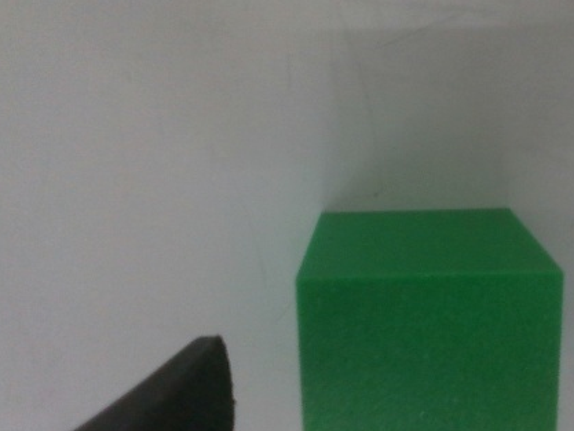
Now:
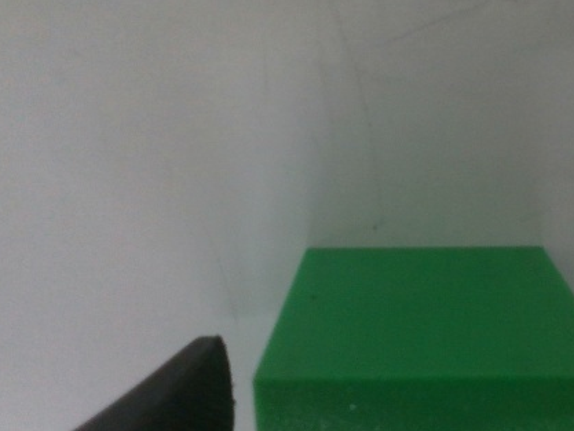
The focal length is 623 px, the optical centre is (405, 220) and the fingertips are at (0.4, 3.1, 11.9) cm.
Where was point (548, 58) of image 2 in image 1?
[509, 57]
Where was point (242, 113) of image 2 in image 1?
[270, 104]
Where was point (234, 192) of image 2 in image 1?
[263, 167]
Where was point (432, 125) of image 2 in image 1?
[420, 112]
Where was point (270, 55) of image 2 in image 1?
[292, 57]
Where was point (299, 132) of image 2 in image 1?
[314, 118]
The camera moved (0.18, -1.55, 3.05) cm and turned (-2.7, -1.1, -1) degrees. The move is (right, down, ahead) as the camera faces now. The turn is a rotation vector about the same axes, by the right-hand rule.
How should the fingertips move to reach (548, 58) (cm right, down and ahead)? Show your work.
Same point in image 1: (509, 57)
Lens distortion: small
With the camera's turn undone = (509, 57) rotated by (2.7, 1.1, 1) degrees = (526, 27)
Shift in y = 27 - 58 = -31 px
Pixels from centre = 27 - 220 = -193 px
Depth = (focal length * move down - pixels from centre * move ahead) / shift = (623 * (-1.55) - (-193) * 3.05) / (-31) = (-965.65 - (-588.65)) / (-31) = -377 / (-31) = 12.2 cm
Right of the camera = (x - centre x) * depth / focal length = (548 - 405) * 12.2 / 623 = 2.8 cm
Down from the camera = (y - centre y) * depth / focal length = (58 - 220) * 12.2 / 623 = -3.2 cm
From the fingertips = (right, down, depth) - fingertips = (2.8, -3.2, 12.2) - (0.4, 3.1, 11.9) = (2.4, -6.3, 0.3) cm
If I closed now, would that point be between the fingertips? no
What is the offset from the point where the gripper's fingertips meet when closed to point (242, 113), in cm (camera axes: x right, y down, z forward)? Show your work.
Same point in image 1: (270, 104)
Lens distortion: small
With the camera's turn undone = (270, 104) rotated by (2.7, 1.1, 1) degrees = (283, 72)
Shift in x = 283 - 242 = 41 px
Pixels from centre = 283 - 405 = -122 px
Depth = (focal length * move right - pixels from centre * move ahead) / shift = (623 * 0.18 - (-122) * 3.05) / 41 = (112.14 - (-372.1)) / 41 = 484.24 / 41 = 11.8 cm
Right of the camera = (x - centre x) * depth / focal length = (242 - 405) * 11.8 / 623 = -3.1 cm
Down from the camera = (y - centre y) * depth / focal length = (113 - 220) * 11.8 / 623 = -2.0 cm
From the fingertips = (right, down, depth) - fingertips = (-3.1, -2.0, 11.8) - (0.4, 3.1, 11.9) = (-3.5, -5.1, -0.1) cm
If I closed now, would that point be between the fingertips? no
